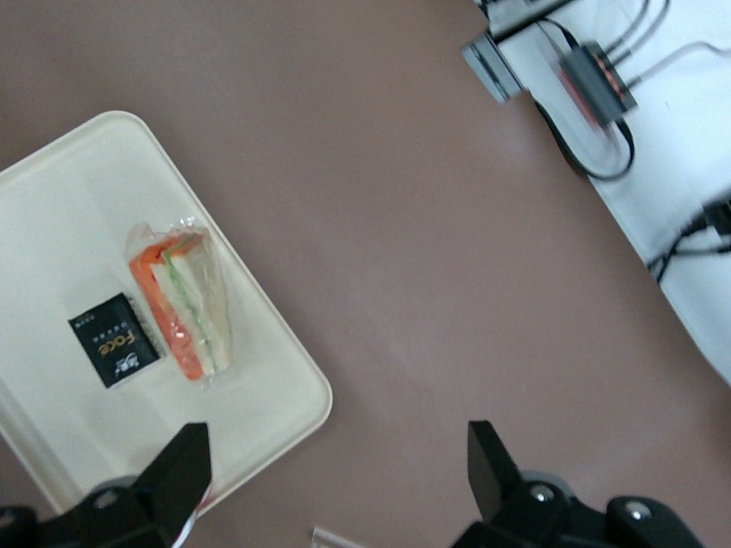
[INFO] distance from camera to the tray at (72,200): 43 centimeters.
[INFO] the small black packet at (112,337) width, estimated: 5 centimeters.
[INFO] the small black packet at (112,337) depth (from camera): 40 centimeters.
